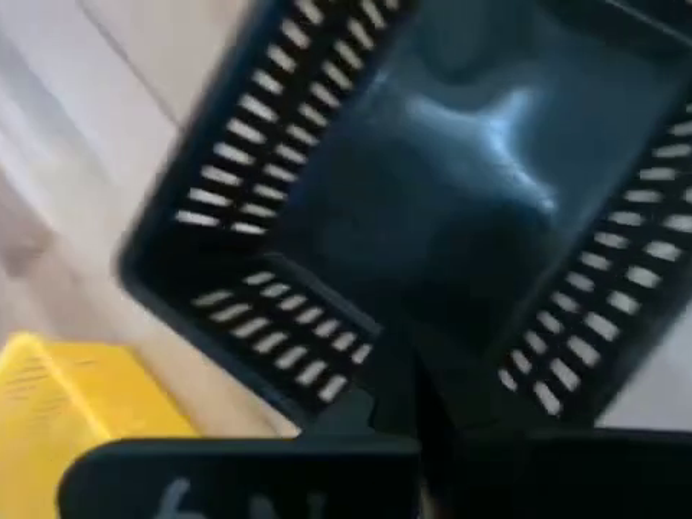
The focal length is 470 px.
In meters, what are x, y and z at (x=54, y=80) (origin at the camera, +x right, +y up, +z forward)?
(-0.158, 0.097, 0.254)

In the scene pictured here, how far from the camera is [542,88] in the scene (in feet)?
0.515

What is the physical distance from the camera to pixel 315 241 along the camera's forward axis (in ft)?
0.577

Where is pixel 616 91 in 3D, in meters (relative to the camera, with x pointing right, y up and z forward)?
(0.091, 0.056, 0.152)

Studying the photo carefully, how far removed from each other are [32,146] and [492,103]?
0.801ft

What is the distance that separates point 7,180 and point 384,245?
228 mm

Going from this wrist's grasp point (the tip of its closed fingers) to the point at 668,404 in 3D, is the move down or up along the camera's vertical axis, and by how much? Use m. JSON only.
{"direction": "down", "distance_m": 0.036}

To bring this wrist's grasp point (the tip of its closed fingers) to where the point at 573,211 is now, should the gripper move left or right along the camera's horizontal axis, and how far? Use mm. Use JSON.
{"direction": "right", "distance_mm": 64}

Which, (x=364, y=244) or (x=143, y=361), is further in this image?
(x=143, y=361)

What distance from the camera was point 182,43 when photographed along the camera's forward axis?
23.0 cm

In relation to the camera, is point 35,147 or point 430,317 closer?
point 430,317

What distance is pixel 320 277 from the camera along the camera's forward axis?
176 mm

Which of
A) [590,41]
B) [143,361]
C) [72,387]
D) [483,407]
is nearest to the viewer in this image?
[483,407]

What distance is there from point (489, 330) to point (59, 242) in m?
0.227

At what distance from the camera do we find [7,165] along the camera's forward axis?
0.264 meters

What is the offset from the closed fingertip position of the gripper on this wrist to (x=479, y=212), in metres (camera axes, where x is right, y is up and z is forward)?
(0.033, 0.036, 0.055)

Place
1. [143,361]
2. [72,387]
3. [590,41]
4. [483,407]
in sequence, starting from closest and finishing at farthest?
1. [483,407]
2. [590,41]
3. [72,387]
4. [143,361]

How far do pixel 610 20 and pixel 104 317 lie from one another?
25.9cm

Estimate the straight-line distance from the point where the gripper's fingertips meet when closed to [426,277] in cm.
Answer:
6.2

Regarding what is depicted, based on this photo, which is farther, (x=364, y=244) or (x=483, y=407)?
(x=364, y=244)

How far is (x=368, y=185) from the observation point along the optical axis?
0.172 m

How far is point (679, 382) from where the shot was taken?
0.170m

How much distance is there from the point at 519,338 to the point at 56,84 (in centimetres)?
26.6

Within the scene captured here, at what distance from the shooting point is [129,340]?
240mm

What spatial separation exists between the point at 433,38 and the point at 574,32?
47 mm

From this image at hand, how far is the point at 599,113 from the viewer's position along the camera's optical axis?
154 mm

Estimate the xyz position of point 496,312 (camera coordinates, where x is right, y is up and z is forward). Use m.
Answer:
(0.053, -0.019, 0.162)
